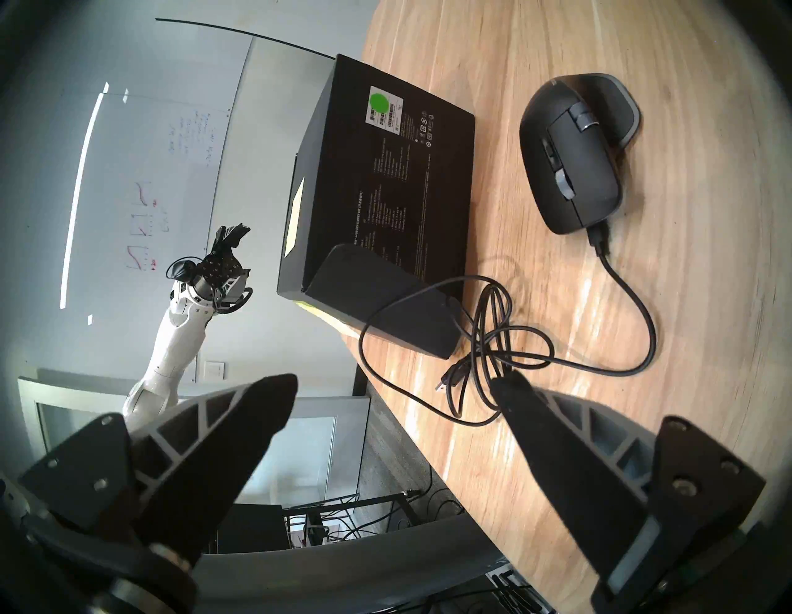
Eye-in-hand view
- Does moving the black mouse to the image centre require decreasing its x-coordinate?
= yes
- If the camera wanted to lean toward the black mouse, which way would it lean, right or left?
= right
